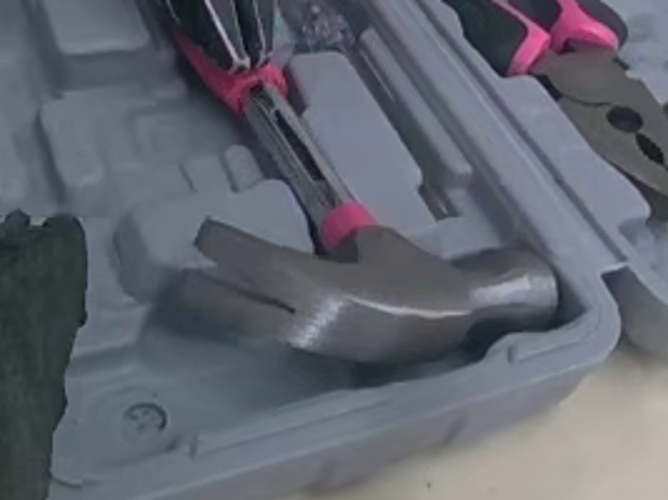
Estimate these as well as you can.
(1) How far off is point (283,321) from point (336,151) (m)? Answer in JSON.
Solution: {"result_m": 0.051}
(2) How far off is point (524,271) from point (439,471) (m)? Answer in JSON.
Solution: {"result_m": 0.042}
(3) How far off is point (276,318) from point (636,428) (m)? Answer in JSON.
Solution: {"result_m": 0.076}
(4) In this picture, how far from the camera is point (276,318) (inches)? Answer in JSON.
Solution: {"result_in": 7.0}
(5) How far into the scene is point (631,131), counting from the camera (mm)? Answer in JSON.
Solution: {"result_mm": 237}
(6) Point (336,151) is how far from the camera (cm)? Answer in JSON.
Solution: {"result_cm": 21.5}
